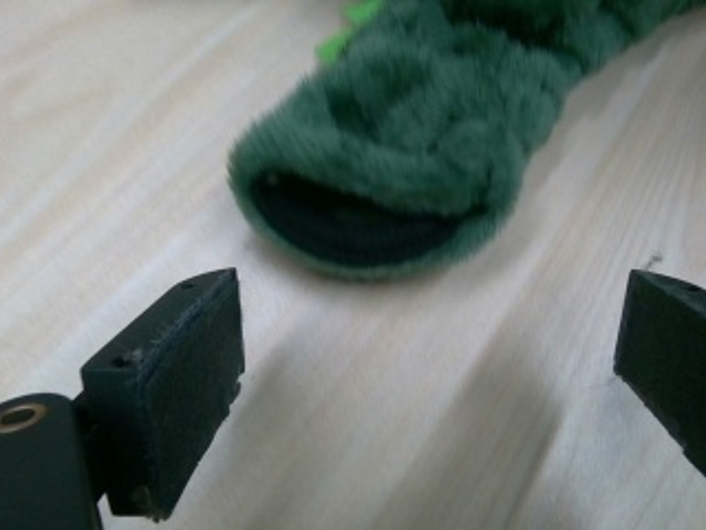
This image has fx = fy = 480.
> Where in the image do you see the open cuff, and how far from the camera (in cm)?
(x=362, y=226), 11 cm
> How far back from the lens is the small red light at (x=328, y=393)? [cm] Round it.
No small red light in view
> What's the z-distance of the point at (x=254, y=383) from the camera? [cm] Round it.
12 cm
